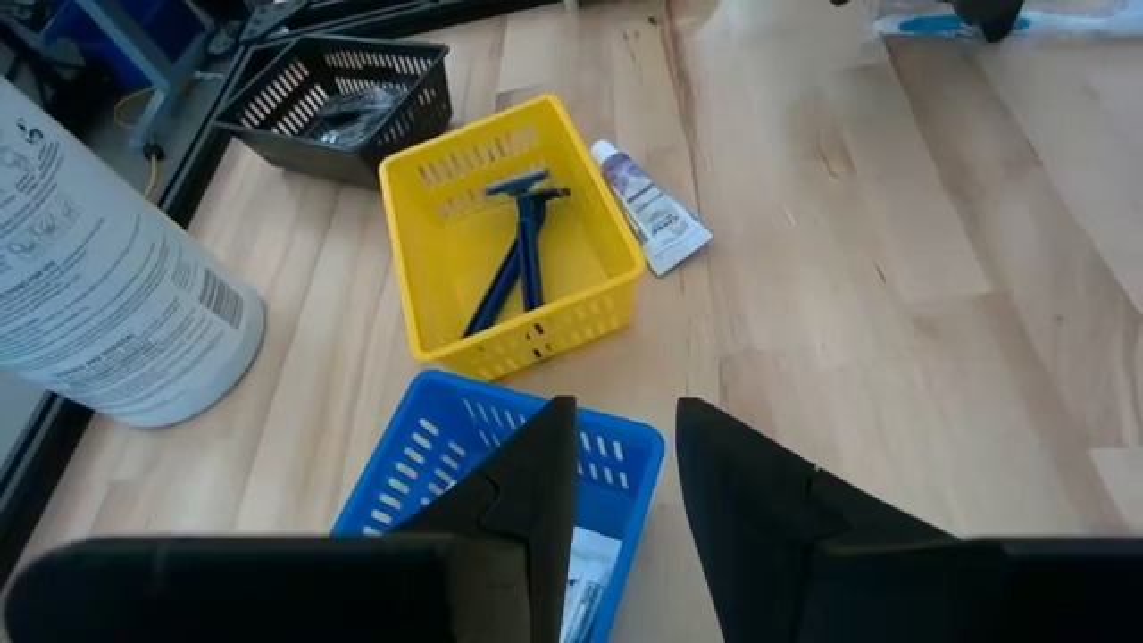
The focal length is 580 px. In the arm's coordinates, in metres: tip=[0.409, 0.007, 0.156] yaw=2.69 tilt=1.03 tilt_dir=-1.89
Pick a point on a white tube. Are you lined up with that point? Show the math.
White tube: pixel (672, 234)
Where the gripper would land, going straight down: (690, 612)
Offset right in the image ≈ 0.015 m, after correcting for the viewing angle (in raw pixels, the point is left of the landing spot)
Offset up in the image ≈ 0.189 m
Image right, in the arm's axes = (cos(yaw), sin(yaw)) = (cos(2.69), sin(2.69)) = (-0.900, 0.436)
Image up, in the arm's axes = (-sin(yaw), cos(yaw)) = (-0.436, -0.900)
Move = offset right × image right + offset up × image up = 0.015 × (-0.900, 0.436) + 0.189 × (-0.436, -0.900) = (-0.096, -0.164) m
Goal = tip + move = (0.409, 0.007) + (-0.096, -0.164) = (0.313, -0.157) m
Length of the move = √((-0.096)² + (-0.164)²) = 0.190 m
Lined up (within 0.02 m)? 0.190 ≥ 0.02, so no
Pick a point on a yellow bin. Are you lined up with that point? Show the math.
Yellow bin: pixel (450, 224)
Where the gripper would land, going straight down: (690, 612)
Offset right in the image ≈ -0.123 m
Offset up in the image ≈ 0.230 m
Image right, in the arm's axes = (cos(yaw), sin(yaw)) = (cos(2.69), sin(2.69)) = (-0.900, 0.436)
Image up, in the arm's axes = (-sin(yaw), cos(yaw)) = (-0.436, -0.900)
Move = offset right × image right + offset up × image up = -0.123 × (-0.900, 0.436) + 0.230 × (-0.436, -0.900) = (0.010, -0.261) m
Goal = tip + move = (0.409, 0.007) + (0.010, -0.261) = (0.419, -0.254) m
Length of the move = √(0.010² + (-0.261)²) = 0.261 m
Lined up (within 0.02 m)? 0.261 ≥ 0.02, so no
